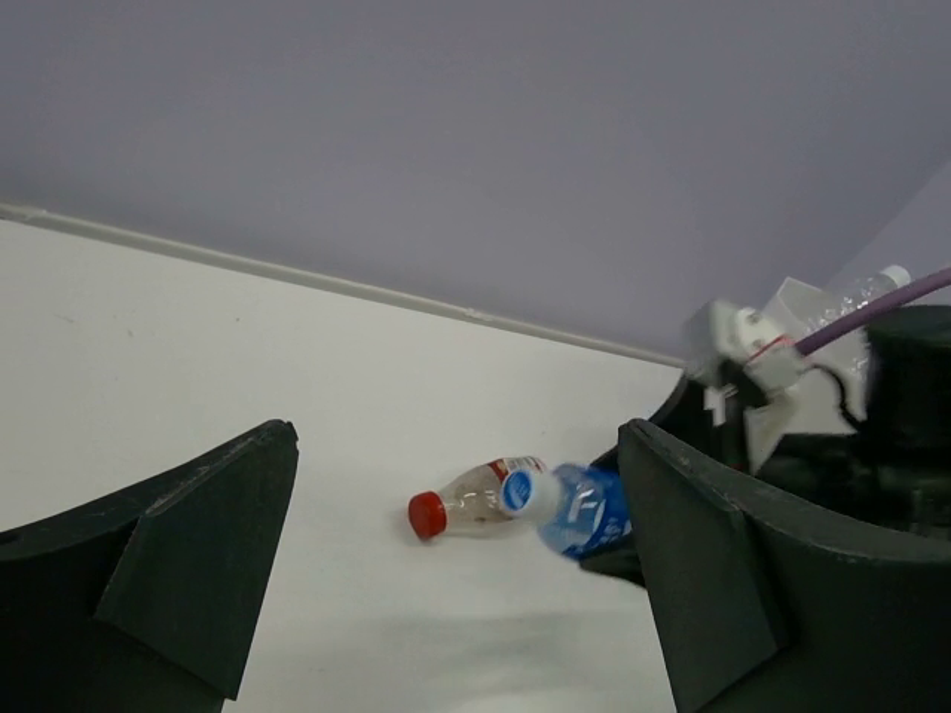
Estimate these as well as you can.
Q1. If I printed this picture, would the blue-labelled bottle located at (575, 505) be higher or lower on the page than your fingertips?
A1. The blue-labelled bottle located at (575, 505) is lower in the picture.

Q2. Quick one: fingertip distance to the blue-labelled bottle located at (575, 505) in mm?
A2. Around 225 mm, I'd say.

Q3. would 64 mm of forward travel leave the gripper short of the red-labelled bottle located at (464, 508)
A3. yes

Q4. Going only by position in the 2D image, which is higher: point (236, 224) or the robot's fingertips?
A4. Point (236, 224) is higher in the 2D image.

